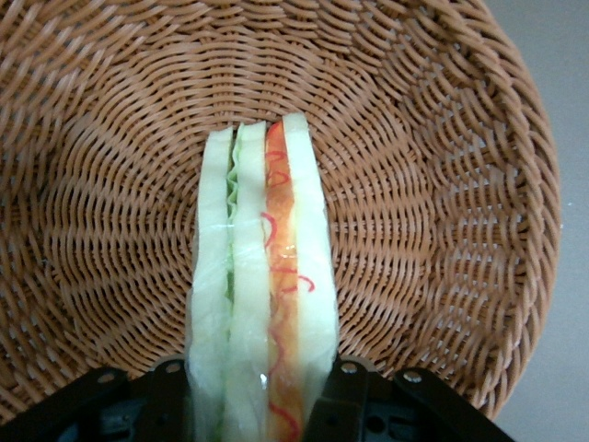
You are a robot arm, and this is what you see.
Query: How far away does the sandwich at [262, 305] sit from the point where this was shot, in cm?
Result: 11.3
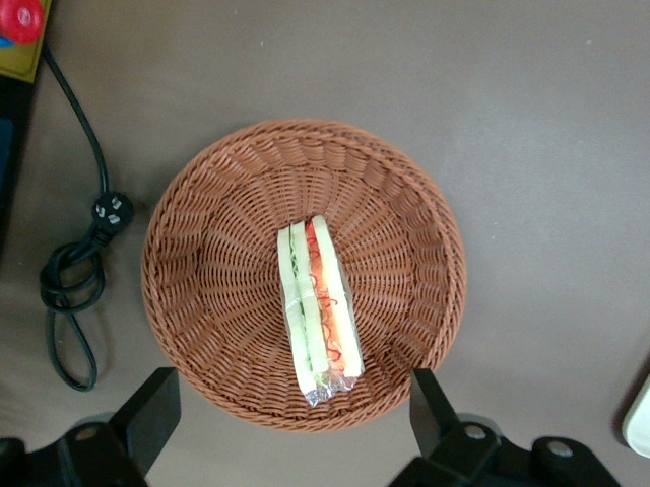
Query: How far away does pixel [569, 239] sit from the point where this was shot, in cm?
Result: 39.6
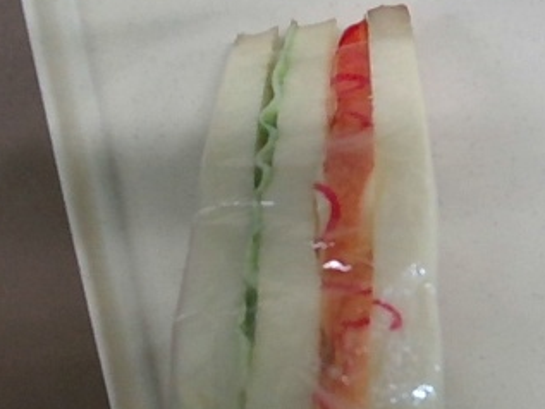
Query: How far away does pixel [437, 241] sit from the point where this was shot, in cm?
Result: 20.1
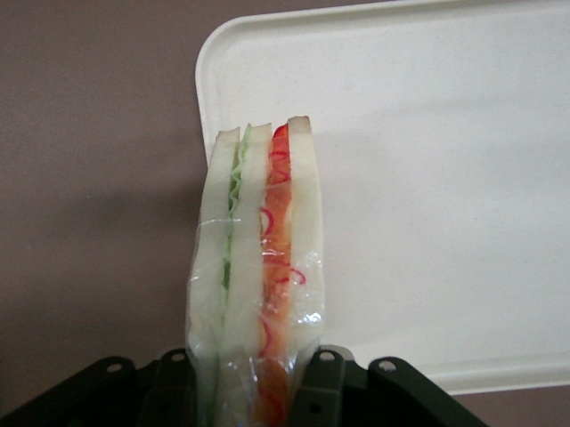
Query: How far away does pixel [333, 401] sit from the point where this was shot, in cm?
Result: 8.7
